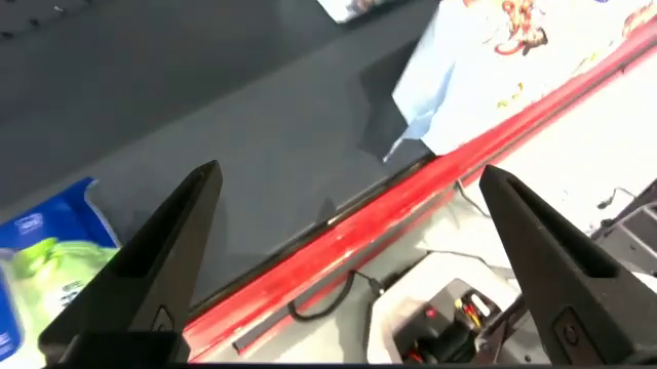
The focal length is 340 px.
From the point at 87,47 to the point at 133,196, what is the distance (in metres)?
0.15

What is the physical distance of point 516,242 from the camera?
10.5 cm

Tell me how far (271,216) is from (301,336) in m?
1.03

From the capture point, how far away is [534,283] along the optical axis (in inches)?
3.79

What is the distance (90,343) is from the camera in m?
0.06

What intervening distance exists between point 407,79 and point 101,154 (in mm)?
253

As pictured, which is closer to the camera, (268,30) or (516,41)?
(516,41)

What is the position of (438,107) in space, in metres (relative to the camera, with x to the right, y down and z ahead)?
(0.082, -0.060, 0.245)

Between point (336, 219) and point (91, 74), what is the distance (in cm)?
24.8

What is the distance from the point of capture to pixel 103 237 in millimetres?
232

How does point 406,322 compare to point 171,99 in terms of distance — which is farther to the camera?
point 406,322

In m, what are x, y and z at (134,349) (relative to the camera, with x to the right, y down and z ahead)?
(-0.034, 0.029, 0.061)

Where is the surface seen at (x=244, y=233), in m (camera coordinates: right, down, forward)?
(-0.061, 0.033, 0.260)

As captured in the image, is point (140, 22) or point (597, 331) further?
point (140, 22)

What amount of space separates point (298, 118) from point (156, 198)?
0.13 m

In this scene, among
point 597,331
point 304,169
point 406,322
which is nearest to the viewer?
point 597,331

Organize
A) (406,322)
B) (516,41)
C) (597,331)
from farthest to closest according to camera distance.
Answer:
(406,322) → (516,41) → (597,331)

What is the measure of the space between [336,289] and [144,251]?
1.19 metres

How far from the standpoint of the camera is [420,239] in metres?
1.29

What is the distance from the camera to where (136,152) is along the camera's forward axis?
277mm

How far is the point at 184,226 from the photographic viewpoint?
92 mm

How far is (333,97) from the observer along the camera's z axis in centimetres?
30.1

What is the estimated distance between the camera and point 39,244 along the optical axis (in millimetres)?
208
